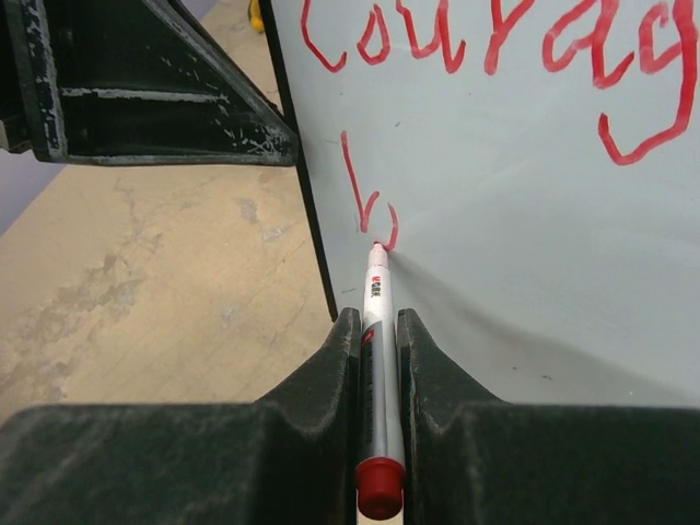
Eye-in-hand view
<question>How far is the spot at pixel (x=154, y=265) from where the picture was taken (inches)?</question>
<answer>approximately 16.1 inches</answer>
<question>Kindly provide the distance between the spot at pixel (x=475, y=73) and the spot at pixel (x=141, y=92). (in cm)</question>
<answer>approximately 11.2 centimetres</answer>
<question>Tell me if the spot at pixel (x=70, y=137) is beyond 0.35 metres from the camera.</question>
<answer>no</answer>
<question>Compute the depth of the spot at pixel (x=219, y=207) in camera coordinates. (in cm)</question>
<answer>approximately 41.4 centimetres</answer>
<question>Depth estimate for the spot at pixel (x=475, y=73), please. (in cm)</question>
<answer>approximately 14.1 centimetres</answer>
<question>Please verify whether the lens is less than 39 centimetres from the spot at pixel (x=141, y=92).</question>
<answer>yes</answer>
